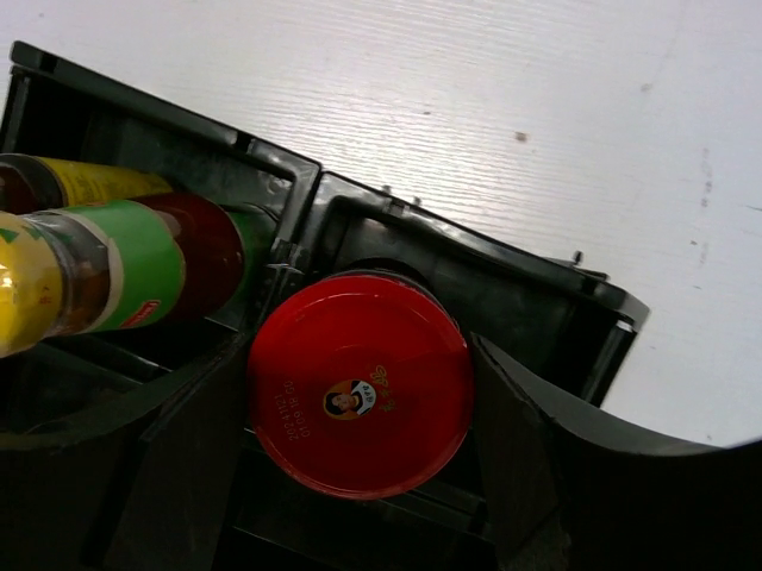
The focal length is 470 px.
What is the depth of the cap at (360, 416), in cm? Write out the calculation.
Actual span ~ 6.4 cm
Edge pixels: (360, 275), (360, 497)
Apparent span = 497 - 275 = 222 px
Distance = focal length * actual span / apparent span = 470 * 6.4 / 222 = 13.5 cm
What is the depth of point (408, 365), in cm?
12.9
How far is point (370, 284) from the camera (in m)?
0.128
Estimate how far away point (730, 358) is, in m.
0.279
